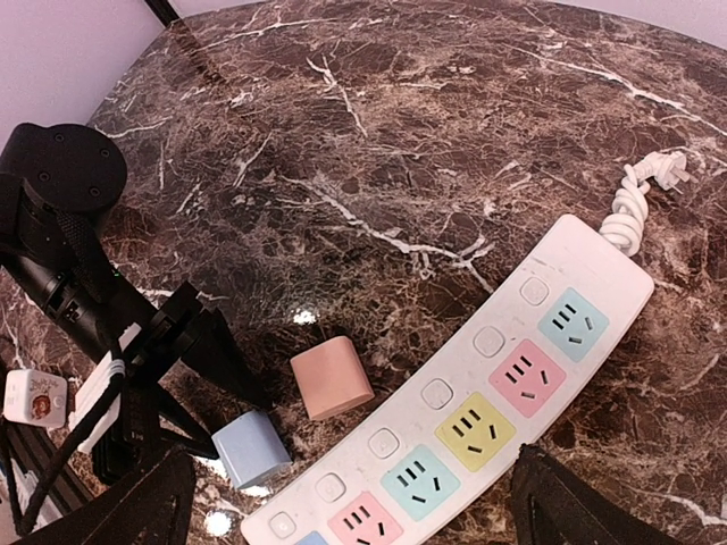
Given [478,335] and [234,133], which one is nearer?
[478,335]

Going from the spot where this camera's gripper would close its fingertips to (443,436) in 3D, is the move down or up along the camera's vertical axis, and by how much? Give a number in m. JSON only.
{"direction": "down", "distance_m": 0.038}

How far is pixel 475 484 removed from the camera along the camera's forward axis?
18.3cm

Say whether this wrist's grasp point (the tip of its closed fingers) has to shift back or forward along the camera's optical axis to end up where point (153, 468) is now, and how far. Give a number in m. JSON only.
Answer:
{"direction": "back", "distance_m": 0.018}

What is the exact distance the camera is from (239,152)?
1.255 feet

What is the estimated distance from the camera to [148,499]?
2.70 inches

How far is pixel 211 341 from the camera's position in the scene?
230 millimetres

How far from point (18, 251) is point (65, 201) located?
0.070 meters

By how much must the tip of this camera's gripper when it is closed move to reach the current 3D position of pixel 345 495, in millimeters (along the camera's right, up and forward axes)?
(-4, -76, 107)

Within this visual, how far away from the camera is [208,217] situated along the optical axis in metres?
0.358

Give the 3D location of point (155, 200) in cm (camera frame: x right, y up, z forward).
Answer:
(-22.5, 8.3, 40.0)

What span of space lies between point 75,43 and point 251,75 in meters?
0.461

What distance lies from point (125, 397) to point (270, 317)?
151 millimetres

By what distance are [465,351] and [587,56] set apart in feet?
1.095

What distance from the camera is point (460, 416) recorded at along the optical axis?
0.660 ft

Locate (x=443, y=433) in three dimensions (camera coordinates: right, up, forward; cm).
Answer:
(5.0, -8.8, 20.0)

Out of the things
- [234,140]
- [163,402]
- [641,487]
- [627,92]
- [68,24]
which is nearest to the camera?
[641,487]

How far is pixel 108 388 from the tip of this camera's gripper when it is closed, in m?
0.125

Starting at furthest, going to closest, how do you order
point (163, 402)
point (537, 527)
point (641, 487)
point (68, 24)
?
1. point (68, 24)
2. point (163, 402)
3. point (641, 487)
4. point (537, 527)

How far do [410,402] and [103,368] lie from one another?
0.167 metres

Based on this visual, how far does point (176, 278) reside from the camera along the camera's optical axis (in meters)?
0.341

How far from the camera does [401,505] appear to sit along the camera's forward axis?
0.190 m

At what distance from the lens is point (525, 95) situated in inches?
12.10

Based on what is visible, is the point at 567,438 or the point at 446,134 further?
the point at 446,134

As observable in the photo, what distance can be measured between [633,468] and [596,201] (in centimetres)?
19.1

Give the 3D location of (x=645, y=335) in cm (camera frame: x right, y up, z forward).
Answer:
(19.5, -4.1, 20.7)

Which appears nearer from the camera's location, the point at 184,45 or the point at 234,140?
the point at 234,140
